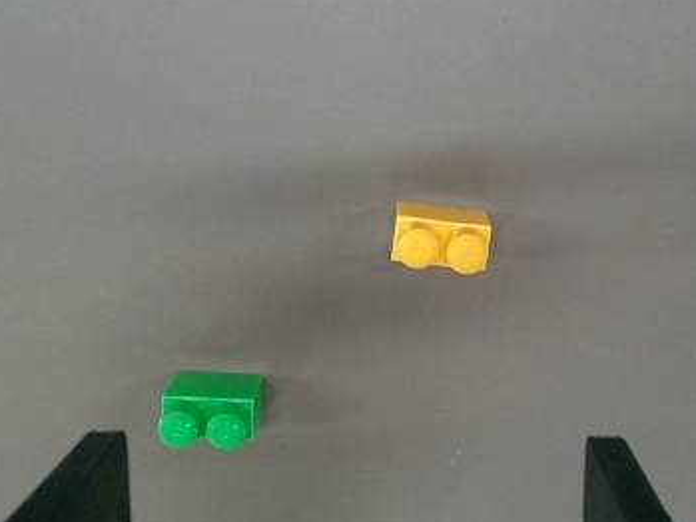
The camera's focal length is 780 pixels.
Packing a shelf left to right in the order shown in the photo, does the green brick seen at column 210, row 405 go in after or before the yellow block seen at column 435, row 236? before
If I put my fingers on the left side of the yellow block seen at column 435, row 236, from the camera's view, are they between the yellow block seen at column 435, row 236 and the green brick seen at column 210, row 405? yes
If you cropped rows off the top of the photo one at a time, which of the green brick seen at column 210, row 405 or the yellow block seen at column 435, row 236 would disappear first? the yellow block
